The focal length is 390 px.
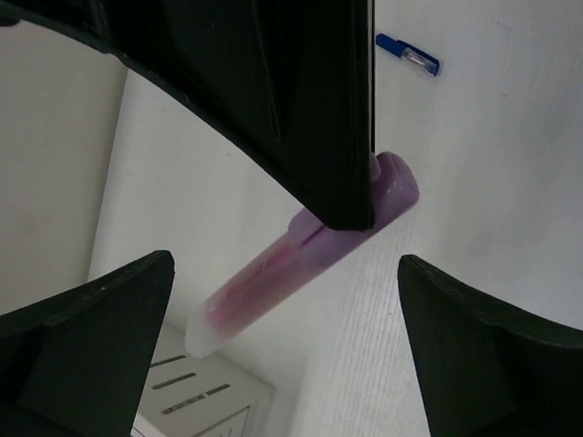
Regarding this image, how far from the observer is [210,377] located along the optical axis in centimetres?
36.9

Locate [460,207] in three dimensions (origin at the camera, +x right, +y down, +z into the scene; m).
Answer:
(0.132, -0.009, 0.299)

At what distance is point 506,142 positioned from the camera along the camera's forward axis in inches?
11.17

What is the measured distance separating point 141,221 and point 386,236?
320 millimetres

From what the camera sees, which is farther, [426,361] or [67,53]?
[67,53]

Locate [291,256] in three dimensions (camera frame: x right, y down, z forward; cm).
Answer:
(0.0, 1.3, 13.6)

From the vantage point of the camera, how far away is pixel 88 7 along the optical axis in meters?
0.088

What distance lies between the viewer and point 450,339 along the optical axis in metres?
0.097

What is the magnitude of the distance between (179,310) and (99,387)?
14.57 inches

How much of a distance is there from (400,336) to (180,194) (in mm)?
292

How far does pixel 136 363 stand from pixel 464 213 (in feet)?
0.848

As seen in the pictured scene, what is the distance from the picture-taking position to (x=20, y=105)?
441 mm

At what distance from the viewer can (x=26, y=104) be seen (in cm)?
44.6

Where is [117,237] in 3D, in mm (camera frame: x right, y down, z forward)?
(-233, 25, 520)

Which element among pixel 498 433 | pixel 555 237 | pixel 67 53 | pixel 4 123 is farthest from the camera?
pixel 67 53

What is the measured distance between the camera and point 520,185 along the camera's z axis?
0.911 feet

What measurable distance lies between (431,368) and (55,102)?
0.521 metres

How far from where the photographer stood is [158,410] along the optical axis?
30.0 centimetres

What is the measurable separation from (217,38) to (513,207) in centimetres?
26.3

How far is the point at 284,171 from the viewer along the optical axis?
0.109 meters

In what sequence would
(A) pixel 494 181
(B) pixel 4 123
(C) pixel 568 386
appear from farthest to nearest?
1. (B) pixel 4 123
2. (A) pixel 494 181
3. (C) pixel 568 386

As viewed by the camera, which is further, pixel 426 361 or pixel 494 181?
pixel 494 181
